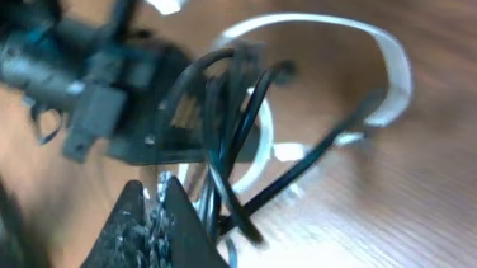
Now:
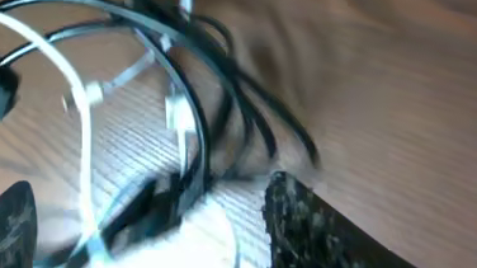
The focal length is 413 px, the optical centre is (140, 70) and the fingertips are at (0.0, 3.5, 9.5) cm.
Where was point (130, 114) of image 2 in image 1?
[320, 206]
